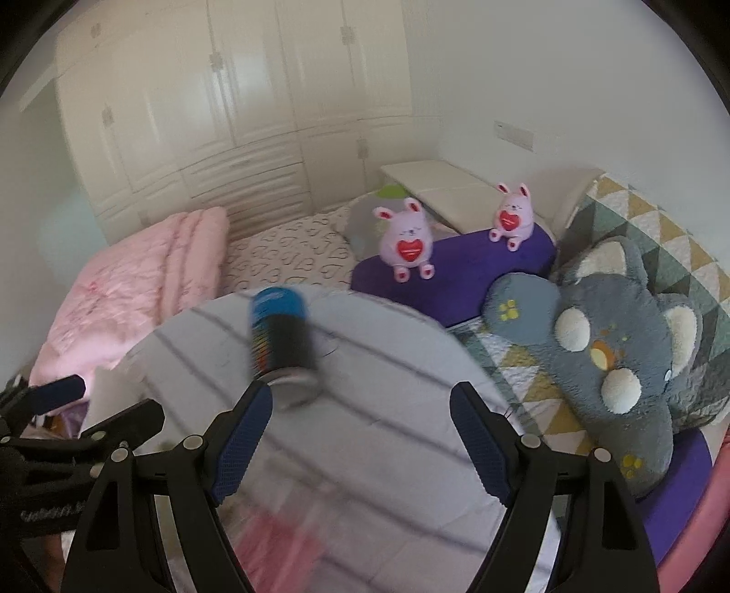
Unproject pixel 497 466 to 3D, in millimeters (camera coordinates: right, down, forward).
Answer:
(41, 46, 68)

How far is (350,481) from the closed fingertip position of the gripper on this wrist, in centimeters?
12.2

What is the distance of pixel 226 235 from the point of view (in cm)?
122.4

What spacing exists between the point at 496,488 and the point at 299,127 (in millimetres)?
1894

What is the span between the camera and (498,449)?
0.070 meters

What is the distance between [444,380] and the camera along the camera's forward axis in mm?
256

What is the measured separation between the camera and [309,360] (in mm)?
235

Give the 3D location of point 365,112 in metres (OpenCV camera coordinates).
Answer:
(0.038, -1.301, 1.492)

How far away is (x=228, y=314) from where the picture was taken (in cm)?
35.3

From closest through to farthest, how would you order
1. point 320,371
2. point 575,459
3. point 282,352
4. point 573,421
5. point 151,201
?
1. point 575,459
2. point 282,352
3. point 320,371
4. point 573,421
5. point 151,201

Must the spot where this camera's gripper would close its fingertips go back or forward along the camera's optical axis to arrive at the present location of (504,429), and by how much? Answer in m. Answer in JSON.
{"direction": "back", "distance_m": 0.051}

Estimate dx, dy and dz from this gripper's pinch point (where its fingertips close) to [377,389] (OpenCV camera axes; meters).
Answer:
(0.015, 0.035, 0.128)

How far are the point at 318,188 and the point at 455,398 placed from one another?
1908 mm

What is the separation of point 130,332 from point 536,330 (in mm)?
1100

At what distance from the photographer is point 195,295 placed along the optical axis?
32.26 inches

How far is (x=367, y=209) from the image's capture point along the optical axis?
1154 mm

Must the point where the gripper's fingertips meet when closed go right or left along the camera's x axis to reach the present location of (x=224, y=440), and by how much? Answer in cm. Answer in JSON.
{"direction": "left", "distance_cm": 4.3}

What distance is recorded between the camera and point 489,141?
1.037m

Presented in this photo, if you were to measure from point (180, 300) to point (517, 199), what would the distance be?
1.032 metres

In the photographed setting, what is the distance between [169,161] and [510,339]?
6.626 feet

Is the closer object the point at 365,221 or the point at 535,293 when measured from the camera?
the point at 535,293

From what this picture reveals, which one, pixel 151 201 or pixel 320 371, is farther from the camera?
pixel 151 201

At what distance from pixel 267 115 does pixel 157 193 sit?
0.890 meters

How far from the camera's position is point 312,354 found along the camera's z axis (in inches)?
9.74

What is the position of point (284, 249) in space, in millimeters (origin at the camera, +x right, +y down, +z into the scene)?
(-350, -296, 1264)

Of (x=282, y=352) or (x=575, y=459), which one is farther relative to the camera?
(x=282, y=352)

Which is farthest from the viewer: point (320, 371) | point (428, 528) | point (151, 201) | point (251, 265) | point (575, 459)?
point (151, 201)
